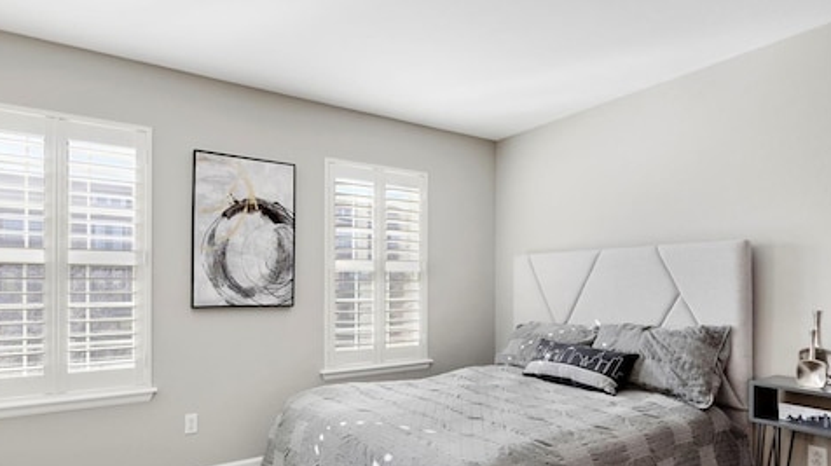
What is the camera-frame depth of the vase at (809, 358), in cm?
232.8
